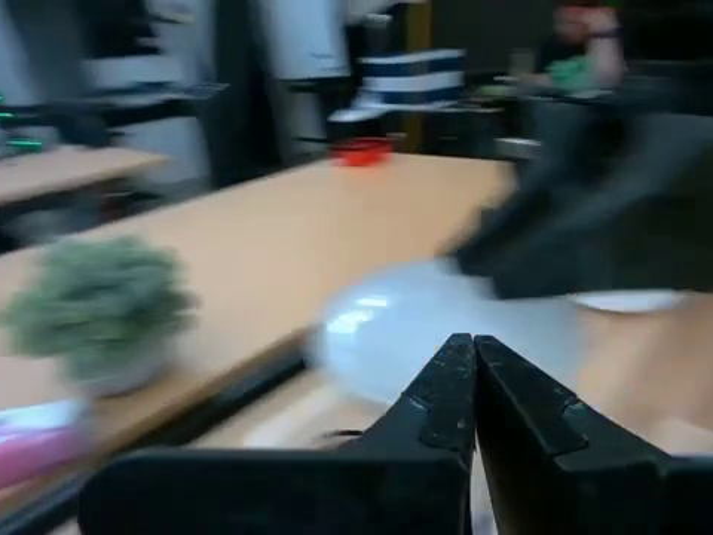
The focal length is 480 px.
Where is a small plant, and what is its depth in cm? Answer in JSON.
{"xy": [101, 305], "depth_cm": 38.4}
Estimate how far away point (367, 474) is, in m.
0.034
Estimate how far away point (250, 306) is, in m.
0.584
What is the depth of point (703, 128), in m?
0.135
